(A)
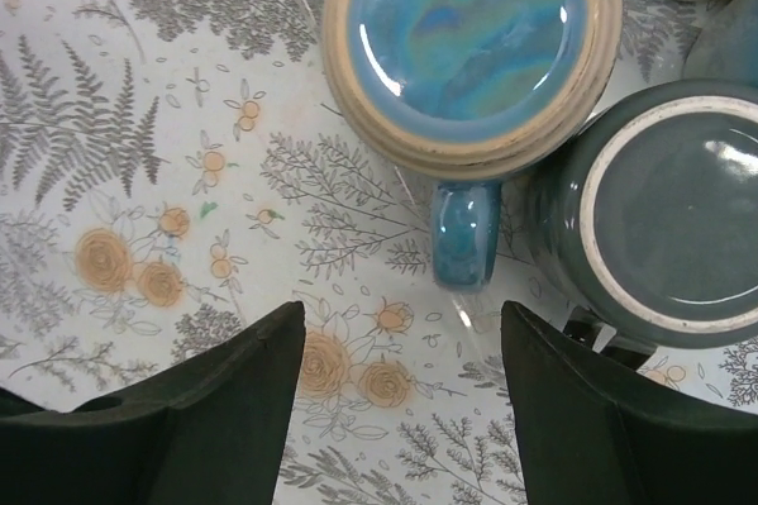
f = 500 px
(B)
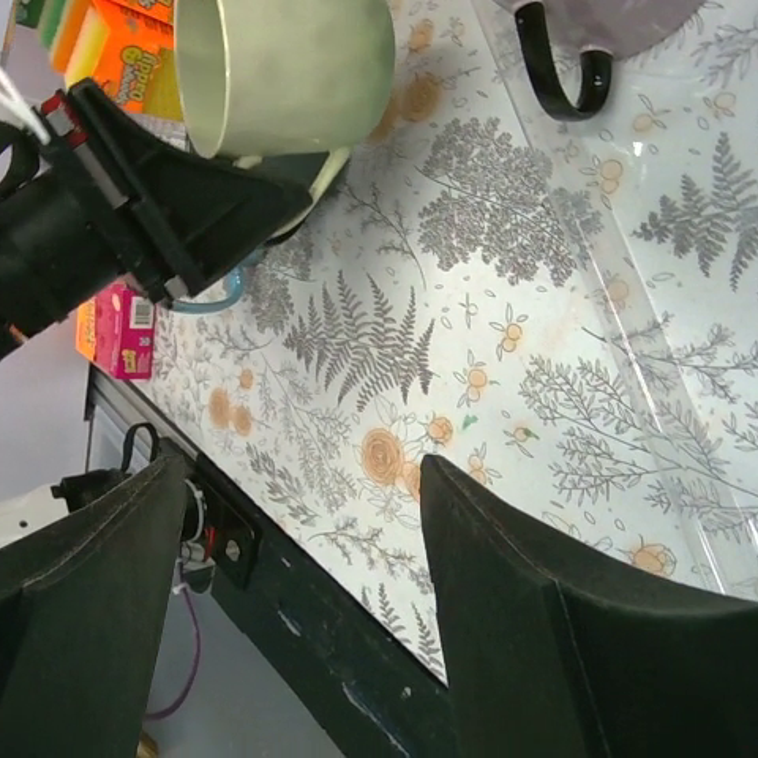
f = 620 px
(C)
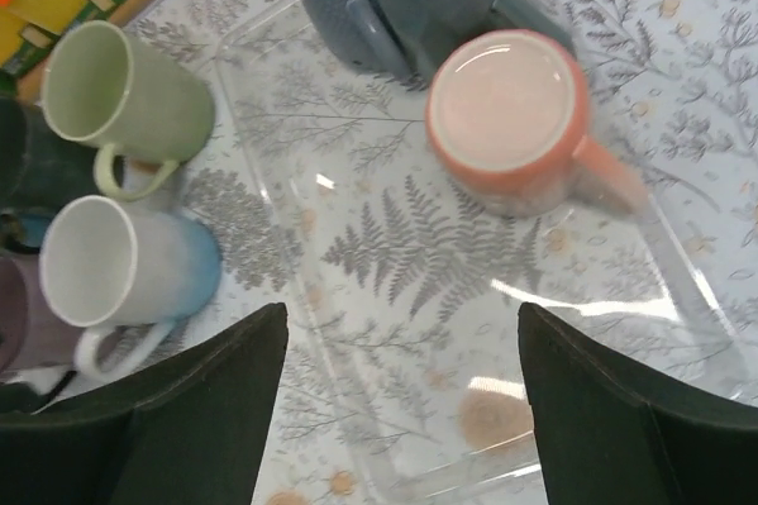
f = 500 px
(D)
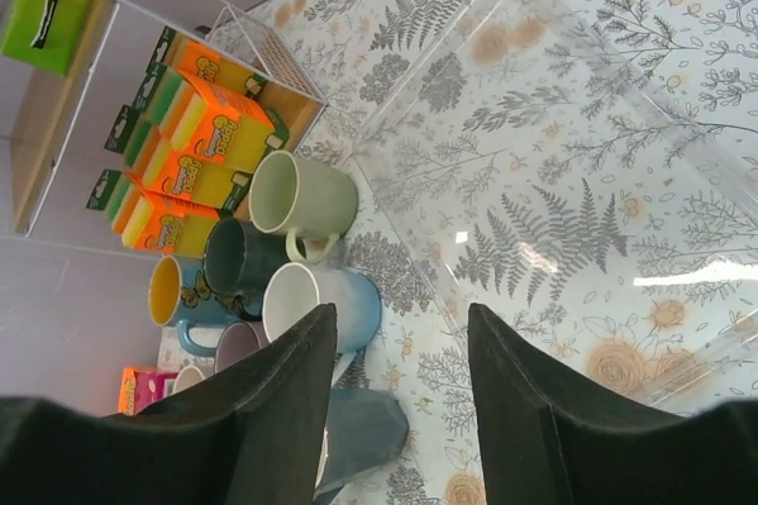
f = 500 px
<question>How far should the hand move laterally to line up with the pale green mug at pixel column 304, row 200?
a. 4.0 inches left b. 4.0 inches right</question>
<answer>a.</answer>
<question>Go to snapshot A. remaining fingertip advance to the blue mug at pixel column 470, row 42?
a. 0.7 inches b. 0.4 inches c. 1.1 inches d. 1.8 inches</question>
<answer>d.</answer>
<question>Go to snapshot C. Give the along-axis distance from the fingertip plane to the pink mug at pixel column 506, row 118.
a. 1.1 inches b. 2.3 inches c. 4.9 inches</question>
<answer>c.</answer>
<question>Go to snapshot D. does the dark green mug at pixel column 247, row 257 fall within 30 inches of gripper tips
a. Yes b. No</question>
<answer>a.</answer>
